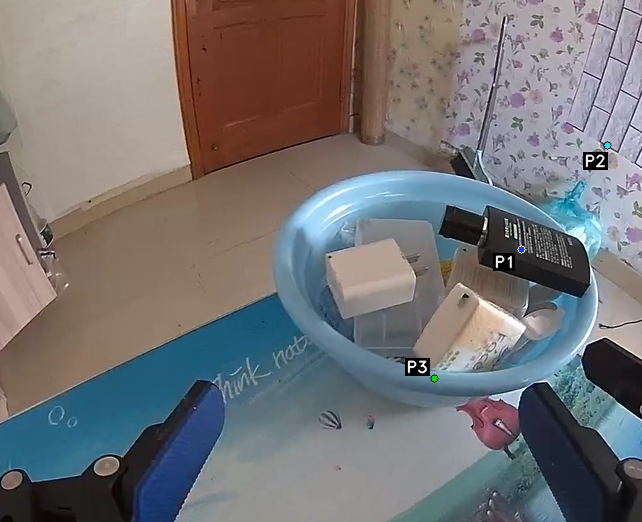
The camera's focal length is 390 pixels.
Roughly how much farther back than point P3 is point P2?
32.0 inches.
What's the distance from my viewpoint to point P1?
9.5 inches.
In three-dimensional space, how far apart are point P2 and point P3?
51.0 inches.
